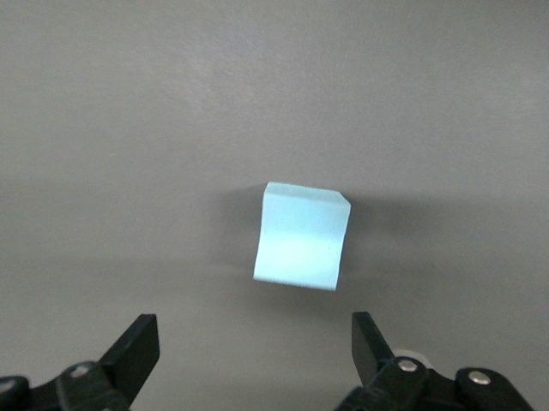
Question: Where in the image do you see the blue block, and how far from the camera (in mm)?
Answer: column 303, row 235, 217 mm

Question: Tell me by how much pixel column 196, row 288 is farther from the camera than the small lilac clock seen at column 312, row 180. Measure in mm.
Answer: Not in view

Question: How much deeper does pixel column 212, row 348 sit in the image than pixel column 395, row 84, in mm?
Answer: 54 mm

